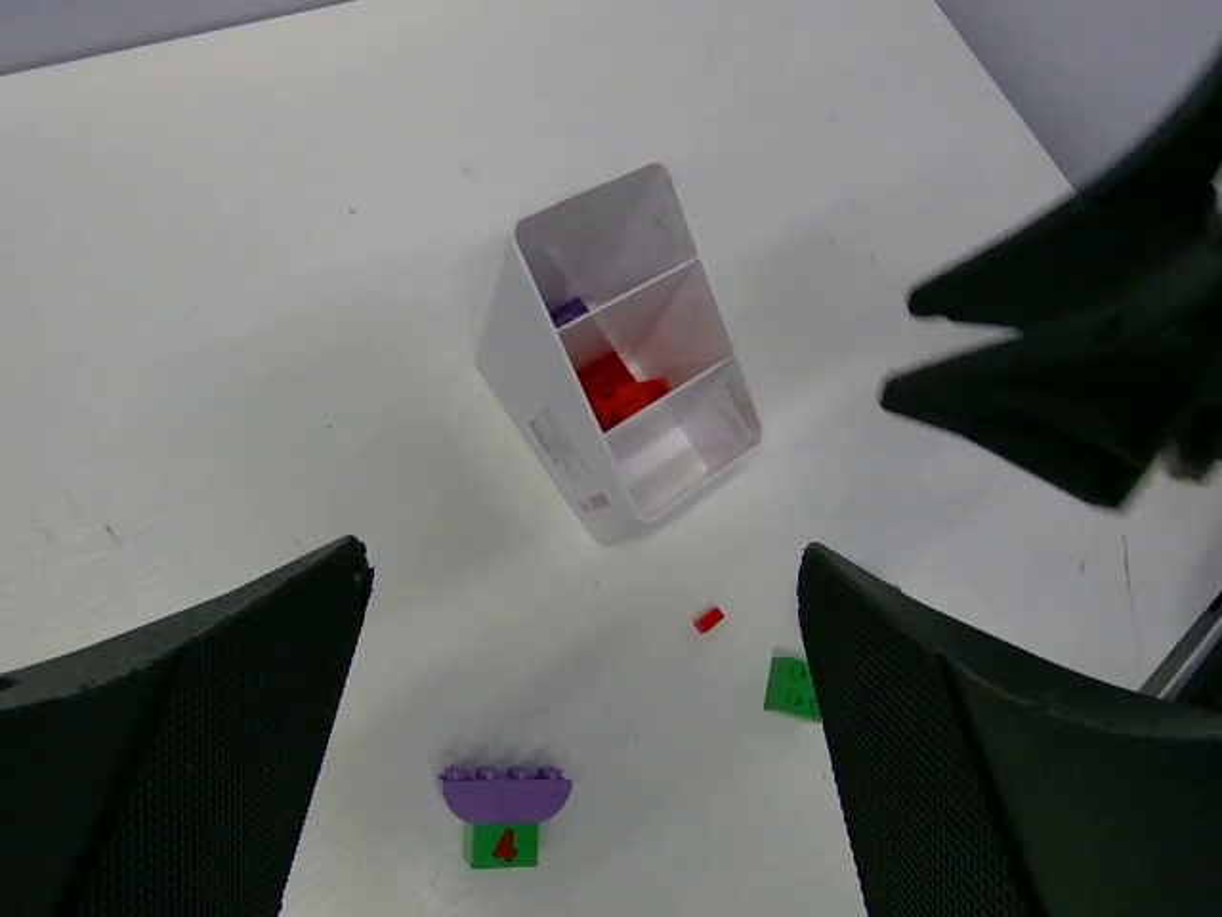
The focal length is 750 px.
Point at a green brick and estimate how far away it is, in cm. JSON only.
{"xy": [485, 845], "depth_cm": 34.8}
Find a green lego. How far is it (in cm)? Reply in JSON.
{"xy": [791, 692], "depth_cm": 43.0}
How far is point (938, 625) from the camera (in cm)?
9.9
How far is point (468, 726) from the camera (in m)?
0.389
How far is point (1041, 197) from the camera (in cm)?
66.7
